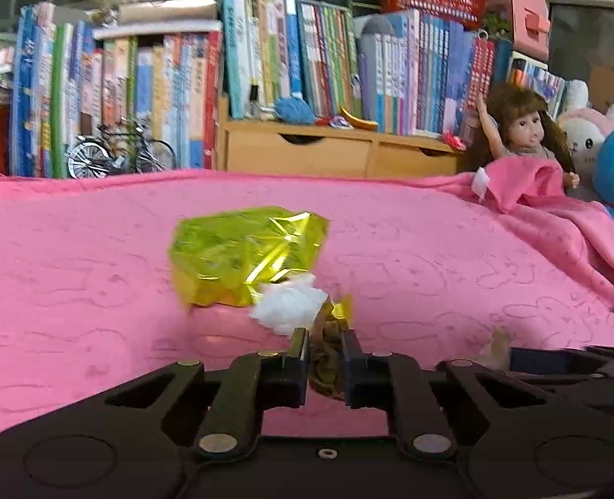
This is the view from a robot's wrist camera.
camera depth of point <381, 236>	43cm
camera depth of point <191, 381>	9cm
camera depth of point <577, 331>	29cm
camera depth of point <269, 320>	25cm
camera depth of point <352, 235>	42cm
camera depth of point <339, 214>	47cm
